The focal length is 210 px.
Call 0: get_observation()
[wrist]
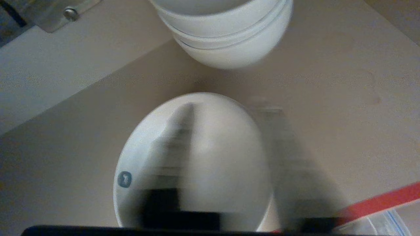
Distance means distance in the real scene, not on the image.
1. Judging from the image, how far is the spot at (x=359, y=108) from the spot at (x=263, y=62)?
105 millimetres
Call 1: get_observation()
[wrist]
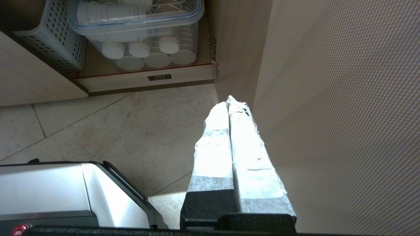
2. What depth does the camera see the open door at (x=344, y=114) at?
120 millimetres
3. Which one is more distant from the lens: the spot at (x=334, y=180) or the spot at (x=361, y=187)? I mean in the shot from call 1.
the spot at (x=334, y=180)
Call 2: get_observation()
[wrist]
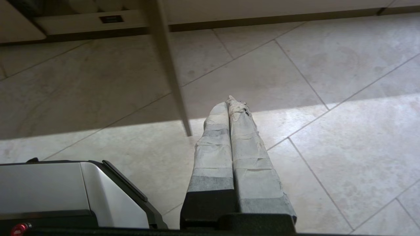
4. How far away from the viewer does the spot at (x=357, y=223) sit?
668 millimetres
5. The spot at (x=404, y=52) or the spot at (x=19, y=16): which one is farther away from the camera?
the spot at (x=404, y=52)
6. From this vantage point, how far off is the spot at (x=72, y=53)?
789 millimetres
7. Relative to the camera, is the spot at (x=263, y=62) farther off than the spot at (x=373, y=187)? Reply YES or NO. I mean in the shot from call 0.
YES
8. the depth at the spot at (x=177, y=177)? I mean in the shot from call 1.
678 millimetres
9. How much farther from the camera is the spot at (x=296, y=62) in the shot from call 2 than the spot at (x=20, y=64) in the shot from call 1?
339 millimetres
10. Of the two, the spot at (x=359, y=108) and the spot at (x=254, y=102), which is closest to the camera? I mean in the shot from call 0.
the spot at (x=359, y=108)
